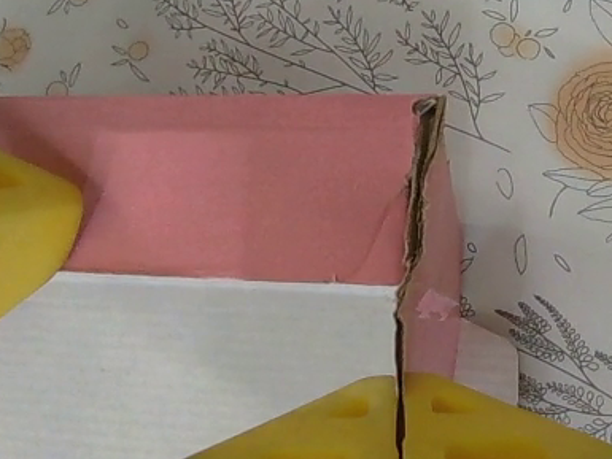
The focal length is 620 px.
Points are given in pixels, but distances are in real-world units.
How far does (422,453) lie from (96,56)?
0.751ft

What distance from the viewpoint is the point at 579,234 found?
19.7 cm

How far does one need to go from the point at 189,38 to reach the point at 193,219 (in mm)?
172

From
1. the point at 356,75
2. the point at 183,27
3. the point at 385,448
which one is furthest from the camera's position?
the point at 183,27

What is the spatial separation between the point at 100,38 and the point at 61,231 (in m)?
0.19

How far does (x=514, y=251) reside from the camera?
0.664 feet

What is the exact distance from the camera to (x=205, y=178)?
9.1cm

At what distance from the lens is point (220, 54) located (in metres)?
0.24

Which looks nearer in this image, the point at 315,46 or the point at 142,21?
the point at 315,46

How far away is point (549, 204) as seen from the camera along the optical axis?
0.20 m

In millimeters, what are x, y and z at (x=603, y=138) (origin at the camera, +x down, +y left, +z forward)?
(-30, -101, 198)

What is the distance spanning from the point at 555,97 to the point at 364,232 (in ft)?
0.49

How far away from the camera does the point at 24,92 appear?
0.26m

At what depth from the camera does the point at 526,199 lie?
0.666ft

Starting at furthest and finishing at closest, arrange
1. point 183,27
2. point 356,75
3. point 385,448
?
point 183,27
point 356,75
point 385,448

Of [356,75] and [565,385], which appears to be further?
[356,75]

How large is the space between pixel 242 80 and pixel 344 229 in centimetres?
16.4

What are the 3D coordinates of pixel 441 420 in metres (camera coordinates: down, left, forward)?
(0.023, -0.016, 0.076)

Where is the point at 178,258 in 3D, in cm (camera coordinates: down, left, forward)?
(0.4, 1.8, 9.2)

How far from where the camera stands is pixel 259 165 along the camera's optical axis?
3.49 inches

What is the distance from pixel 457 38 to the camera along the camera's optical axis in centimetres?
21.6

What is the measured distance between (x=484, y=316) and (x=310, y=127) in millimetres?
136

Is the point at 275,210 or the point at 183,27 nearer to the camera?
the point at 275,210
